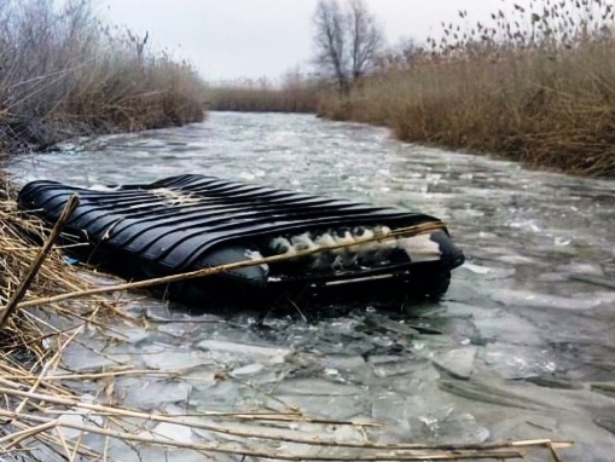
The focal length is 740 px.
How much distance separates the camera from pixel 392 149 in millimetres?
9870

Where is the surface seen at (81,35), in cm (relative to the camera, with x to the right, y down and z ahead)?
(-306, -265, 984)

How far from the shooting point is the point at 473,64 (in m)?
10.3

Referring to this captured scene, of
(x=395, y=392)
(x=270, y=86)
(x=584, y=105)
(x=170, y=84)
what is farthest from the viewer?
(x=270, y=86)

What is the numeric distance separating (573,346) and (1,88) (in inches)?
144

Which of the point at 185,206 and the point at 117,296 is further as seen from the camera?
the point at 185,206

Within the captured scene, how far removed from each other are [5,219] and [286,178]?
356cm

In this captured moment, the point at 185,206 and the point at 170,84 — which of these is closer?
the point at 185,206

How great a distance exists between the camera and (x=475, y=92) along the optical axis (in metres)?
9.77

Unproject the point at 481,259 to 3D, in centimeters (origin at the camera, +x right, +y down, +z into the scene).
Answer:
(77, 13, 334)

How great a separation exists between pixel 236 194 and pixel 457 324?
4.83ft

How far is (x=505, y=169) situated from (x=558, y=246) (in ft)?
12.3

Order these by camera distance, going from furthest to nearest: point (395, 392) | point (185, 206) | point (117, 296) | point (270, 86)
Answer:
point (270, 86), point (185, 206), point (117, 296), point (395, 392)

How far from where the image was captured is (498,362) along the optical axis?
211 centimetres

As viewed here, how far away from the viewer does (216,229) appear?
2640mm

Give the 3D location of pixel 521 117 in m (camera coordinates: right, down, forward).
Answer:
(2.40, -1.27, 8.48)

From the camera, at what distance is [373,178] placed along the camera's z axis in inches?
248

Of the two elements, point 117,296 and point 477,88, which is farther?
point 477,88

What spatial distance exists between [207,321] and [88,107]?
30.9 ft

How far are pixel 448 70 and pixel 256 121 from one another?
9.59m

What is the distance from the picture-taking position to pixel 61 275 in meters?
2.48

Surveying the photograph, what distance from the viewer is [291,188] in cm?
546

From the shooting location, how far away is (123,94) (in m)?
13.1
